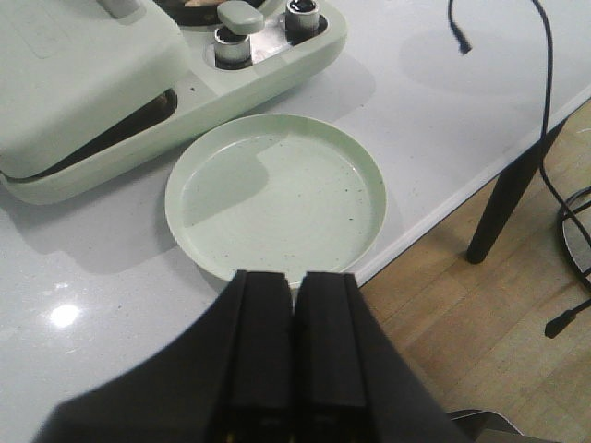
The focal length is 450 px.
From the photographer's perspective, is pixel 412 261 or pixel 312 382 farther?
pixel 412 261

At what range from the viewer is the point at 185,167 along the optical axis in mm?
395

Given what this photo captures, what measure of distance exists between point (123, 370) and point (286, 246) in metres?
0.15

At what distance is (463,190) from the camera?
0.41 metres

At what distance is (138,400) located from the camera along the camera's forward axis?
0.07 m

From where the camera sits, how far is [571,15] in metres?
0.59

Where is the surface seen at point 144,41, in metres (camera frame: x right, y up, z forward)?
(-0.109, 0.114, 0.328)

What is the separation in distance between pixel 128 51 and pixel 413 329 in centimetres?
99.6

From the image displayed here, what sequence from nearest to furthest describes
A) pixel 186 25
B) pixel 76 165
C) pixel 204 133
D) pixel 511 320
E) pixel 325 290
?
1. pixel 325 290
2. pixel 76 165
3. pixel 204 133
4. pixel 186 25
5. pixel 511 320

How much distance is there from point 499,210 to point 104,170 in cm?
90.1

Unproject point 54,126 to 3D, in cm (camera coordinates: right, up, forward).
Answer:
(-16.4, 5.0, 31.0)

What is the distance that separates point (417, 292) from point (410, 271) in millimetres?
60

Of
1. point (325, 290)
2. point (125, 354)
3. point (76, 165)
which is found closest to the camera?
point (325, 290)

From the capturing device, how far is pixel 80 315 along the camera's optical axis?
1.088ft

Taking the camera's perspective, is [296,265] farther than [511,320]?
No

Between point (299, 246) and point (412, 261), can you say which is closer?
point (299, 246)

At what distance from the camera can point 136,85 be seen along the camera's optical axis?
32.9 cm

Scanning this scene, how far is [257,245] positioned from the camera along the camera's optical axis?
0.36m

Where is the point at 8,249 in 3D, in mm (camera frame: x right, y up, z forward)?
(-227, -38, 361)

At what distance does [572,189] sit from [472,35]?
1.08 meters

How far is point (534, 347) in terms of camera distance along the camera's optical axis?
111.2 centimetres

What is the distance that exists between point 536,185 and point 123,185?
135.3 cm

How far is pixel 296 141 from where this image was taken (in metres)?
0.43
